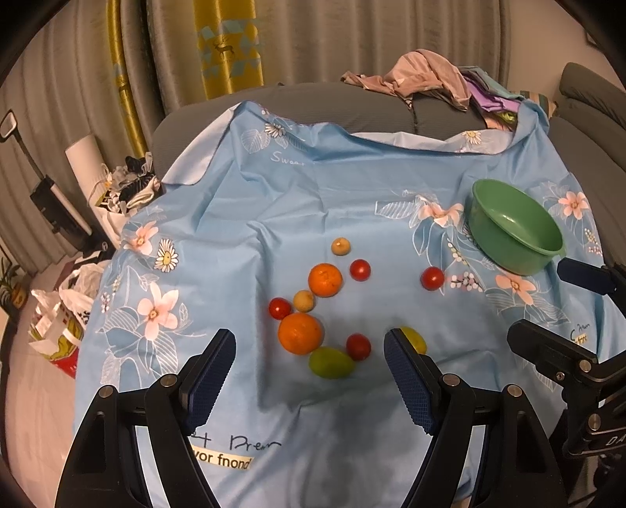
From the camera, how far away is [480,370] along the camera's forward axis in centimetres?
18.9

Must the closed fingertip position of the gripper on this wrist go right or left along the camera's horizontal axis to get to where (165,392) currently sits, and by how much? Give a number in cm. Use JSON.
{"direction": "left", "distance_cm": 4.9}

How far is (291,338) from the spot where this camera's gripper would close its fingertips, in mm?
112

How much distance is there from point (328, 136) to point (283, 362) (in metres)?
0.520

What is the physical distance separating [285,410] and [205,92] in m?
1.158

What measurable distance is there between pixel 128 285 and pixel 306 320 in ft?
0.995

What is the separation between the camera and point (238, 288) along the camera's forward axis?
30.4cm

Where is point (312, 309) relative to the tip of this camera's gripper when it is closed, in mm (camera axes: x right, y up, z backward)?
(1, -16, -165)

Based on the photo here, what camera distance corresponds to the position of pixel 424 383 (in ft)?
0.236

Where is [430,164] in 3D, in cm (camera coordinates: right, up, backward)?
(31.7, 27.6, -54.6)

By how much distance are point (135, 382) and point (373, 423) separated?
279 mm

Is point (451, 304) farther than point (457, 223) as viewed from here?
No

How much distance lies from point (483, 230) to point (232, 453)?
443mm

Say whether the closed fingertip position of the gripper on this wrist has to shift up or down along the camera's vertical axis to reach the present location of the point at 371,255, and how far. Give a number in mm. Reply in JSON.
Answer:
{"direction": "up", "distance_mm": 53}

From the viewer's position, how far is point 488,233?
0.298 meters

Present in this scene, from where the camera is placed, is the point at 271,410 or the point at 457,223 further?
the point at 457,223

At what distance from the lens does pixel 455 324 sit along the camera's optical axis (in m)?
0.257

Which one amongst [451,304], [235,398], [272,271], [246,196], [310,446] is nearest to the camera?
[310,446]

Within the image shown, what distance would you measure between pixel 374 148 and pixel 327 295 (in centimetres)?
47.7

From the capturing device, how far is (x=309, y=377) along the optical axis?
0.234 m

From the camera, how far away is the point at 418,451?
0.538 feet

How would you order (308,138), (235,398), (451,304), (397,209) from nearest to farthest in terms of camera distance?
(235,398) → (451,304) → (397,209) → (308,138)

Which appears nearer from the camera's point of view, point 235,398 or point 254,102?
point 235,398

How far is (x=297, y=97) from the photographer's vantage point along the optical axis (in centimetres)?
52.2

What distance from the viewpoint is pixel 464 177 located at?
446 millimetres

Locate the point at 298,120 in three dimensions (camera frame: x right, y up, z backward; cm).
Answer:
(-3.3, 36.6, -52.0)

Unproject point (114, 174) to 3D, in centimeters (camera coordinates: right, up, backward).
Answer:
(-58.6, 27.8, -49.4)
